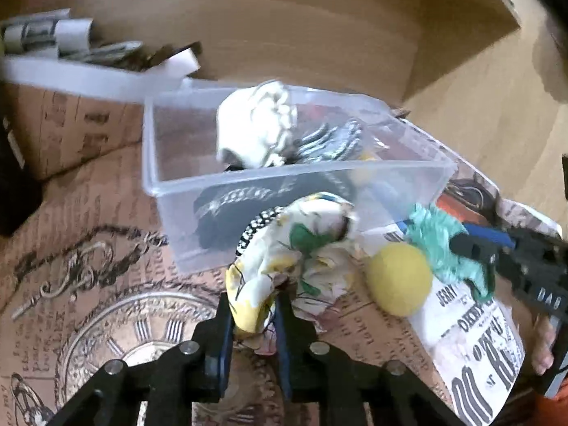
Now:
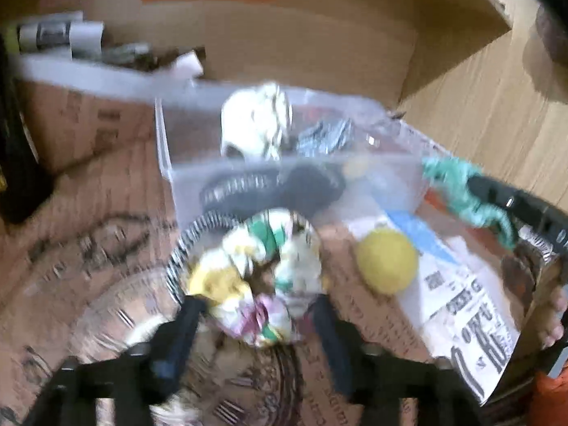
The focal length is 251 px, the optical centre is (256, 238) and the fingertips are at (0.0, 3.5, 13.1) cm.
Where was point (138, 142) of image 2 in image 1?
[128, 145]
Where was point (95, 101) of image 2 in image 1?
[82, 103]
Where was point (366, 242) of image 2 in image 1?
[377, 258]
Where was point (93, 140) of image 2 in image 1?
[81, 145]
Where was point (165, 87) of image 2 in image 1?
[157, 87]
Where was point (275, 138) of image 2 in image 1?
[277, 142]
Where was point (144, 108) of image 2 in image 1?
[134, 110]
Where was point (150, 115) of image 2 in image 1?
[139, 119]
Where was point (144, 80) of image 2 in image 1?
[134, 79]
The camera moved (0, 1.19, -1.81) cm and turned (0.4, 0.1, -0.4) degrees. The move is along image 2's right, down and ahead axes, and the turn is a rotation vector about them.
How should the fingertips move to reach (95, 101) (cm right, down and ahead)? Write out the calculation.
Match in image 1: (82, 103)
Lens distortion: too large to triangulate
Depth ≈ 17.6 cm
Right of the camera ≈ -15.4 cm
Down from the camera ≈ -13.1 cm
From the fingertips = (right, down, depth) - fingertips = (-15.4, -13.1, 17.6) - (0.0, 3.5, 13.1) = (-15.4, -16.6, 4.5) cm
Is that point where the fingertips would close? no
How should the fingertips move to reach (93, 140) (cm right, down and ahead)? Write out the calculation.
Match in image 1: (81, 145)
Lens distortion: too large to triangulate
Depth ≈ 20.9 cm
Right of the camera ≈ -17.2 cm
Down from the camera ≈ -10.4 cm
From the fingertips = (right, down, depth) - fingertips = (-17.2, -10.4, 20.9) - (0.0, 3.5, 13.1) = (-17.2, -13.9, 7.8) cm
Is that point where the fingertips would close? no
